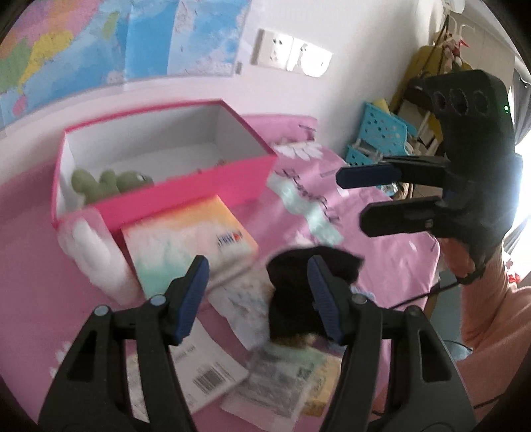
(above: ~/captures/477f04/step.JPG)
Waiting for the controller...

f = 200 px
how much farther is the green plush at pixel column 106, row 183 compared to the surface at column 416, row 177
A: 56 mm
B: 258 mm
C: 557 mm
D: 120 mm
A
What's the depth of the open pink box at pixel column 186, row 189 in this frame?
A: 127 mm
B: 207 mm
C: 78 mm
B
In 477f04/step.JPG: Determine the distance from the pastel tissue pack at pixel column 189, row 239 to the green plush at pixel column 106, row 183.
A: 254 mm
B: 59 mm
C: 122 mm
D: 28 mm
C
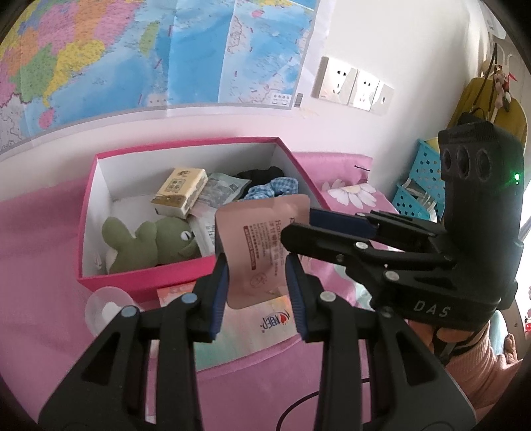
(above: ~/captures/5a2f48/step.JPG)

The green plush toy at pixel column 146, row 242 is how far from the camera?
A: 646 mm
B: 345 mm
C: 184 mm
C
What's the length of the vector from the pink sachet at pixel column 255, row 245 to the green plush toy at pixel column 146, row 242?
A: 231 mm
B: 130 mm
B
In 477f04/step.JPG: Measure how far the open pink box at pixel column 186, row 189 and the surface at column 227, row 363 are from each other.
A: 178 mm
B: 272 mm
A
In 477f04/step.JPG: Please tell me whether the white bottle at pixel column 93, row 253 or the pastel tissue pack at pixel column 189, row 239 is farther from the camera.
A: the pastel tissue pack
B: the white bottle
A
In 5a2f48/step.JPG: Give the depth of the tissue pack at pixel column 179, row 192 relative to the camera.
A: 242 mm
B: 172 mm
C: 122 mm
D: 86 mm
A
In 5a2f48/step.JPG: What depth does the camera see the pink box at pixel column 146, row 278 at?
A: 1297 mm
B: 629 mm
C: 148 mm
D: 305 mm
C
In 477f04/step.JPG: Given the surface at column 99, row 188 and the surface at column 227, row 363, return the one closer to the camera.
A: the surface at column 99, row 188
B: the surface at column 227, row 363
B
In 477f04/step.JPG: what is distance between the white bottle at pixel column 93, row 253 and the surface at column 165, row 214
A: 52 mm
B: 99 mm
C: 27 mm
B
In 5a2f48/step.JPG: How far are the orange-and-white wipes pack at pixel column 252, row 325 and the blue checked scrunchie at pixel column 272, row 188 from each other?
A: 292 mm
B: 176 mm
B
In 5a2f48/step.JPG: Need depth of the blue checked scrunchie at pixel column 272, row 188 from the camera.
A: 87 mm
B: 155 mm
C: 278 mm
C
